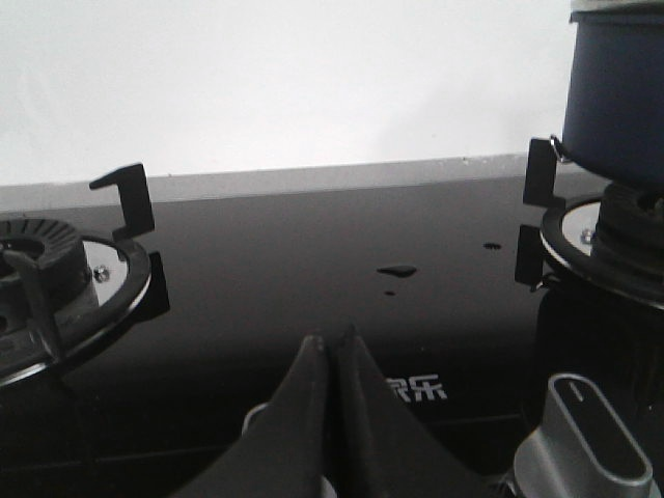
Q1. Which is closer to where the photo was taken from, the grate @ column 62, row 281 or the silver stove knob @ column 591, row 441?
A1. silver stove knob

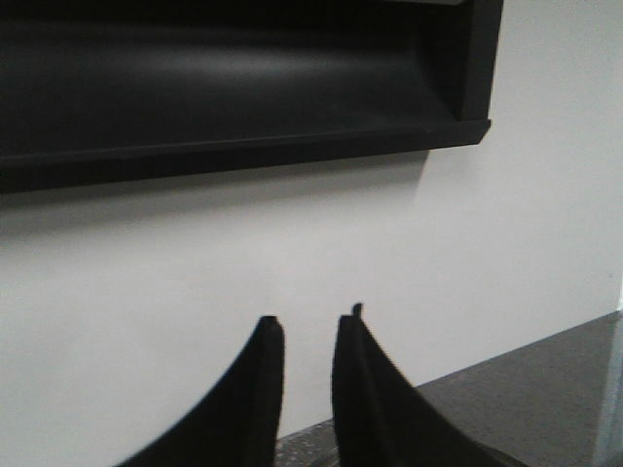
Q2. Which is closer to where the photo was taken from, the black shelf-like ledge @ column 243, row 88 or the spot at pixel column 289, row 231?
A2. black shelf-like ledge @ column 243, row 88

